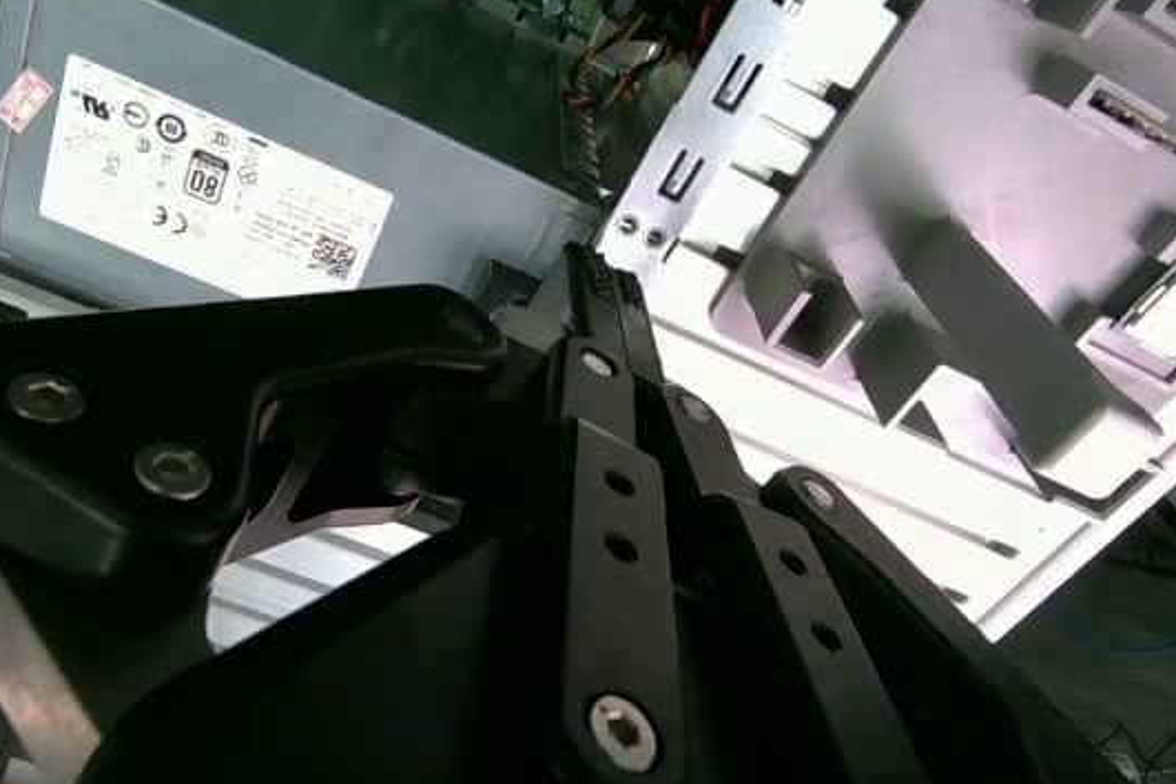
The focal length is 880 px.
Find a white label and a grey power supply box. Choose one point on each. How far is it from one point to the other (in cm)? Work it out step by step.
White label: pixel (153, 176), depth ≈ 20.6 cm
Grey power supply box: pixel (238, 109), depth ≈ 19.7 cm
Offset across the image ≈ 2.6 cm
Depth offset = 20.6 - 19.7 = 0.9 cm
Straight-line distance = √(offset across the image² + depth offset²) = √(2.6² + 0.9²) = 2.8 cm
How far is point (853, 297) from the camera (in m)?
0.39
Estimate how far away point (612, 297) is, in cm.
15.5
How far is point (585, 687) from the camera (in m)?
0.07
